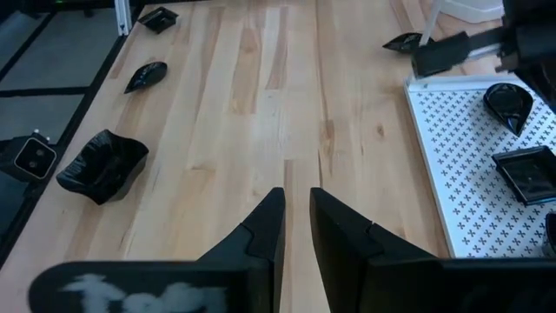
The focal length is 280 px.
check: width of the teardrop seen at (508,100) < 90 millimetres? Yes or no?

Yes.

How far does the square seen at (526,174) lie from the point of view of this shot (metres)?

0.31 metres.

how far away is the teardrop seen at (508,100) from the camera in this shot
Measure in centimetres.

35 centimetres.

